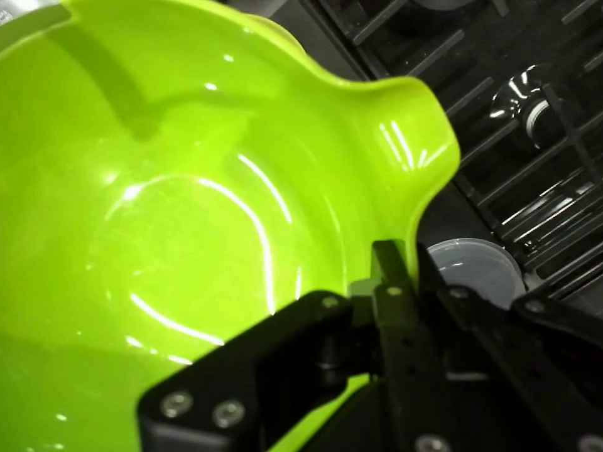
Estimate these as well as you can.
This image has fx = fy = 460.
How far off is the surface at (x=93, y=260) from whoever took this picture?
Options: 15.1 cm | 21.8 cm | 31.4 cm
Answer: 21.8 cm
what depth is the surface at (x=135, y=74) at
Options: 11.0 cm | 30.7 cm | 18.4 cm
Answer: 18.4 cm
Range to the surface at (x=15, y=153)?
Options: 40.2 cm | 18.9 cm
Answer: 18.9 cm
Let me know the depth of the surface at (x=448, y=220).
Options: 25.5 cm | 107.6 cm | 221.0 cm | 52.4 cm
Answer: 52.4 cm
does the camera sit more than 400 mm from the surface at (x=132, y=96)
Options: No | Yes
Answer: No
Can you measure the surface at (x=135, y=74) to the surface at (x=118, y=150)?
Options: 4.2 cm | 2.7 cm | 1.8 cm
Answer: 4.2 cm
